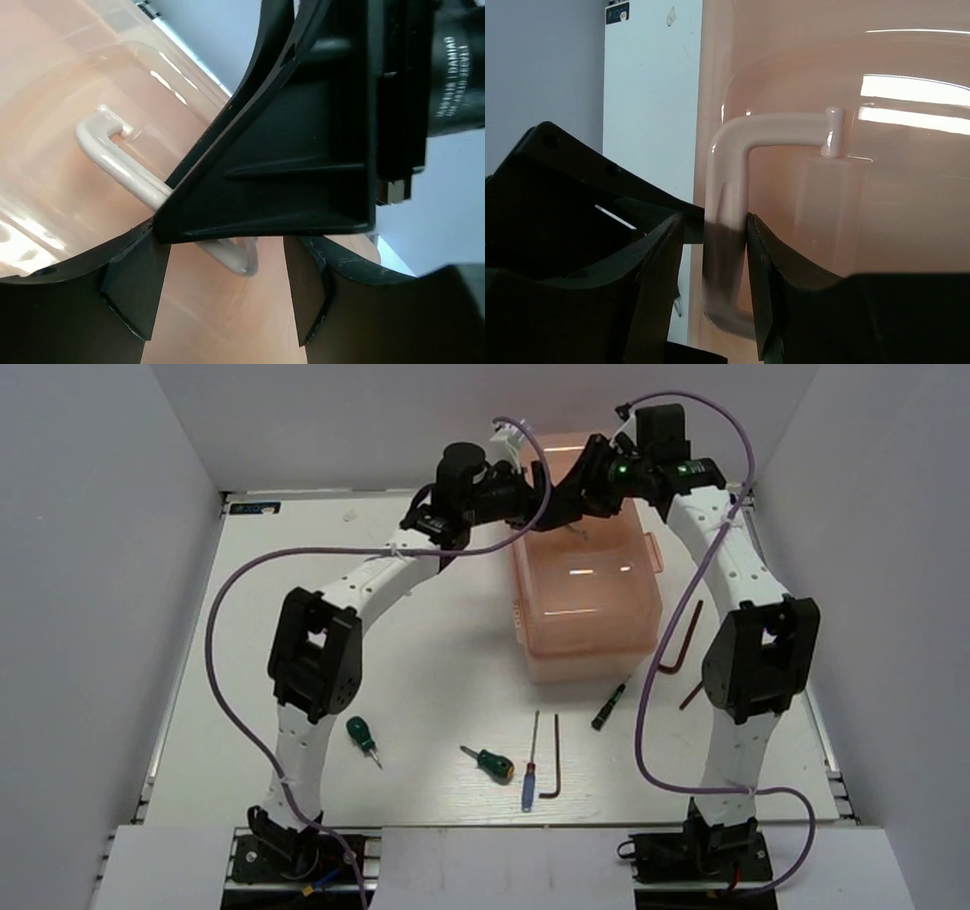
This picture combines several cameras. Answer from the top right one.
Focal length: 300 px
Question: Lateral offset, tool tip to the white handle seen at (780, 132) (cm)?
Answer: That's 3.0 cm to the right.

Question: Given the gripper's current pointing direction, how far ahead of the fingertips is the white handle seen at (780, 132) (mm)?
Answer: 20 mm in the pointing direction.

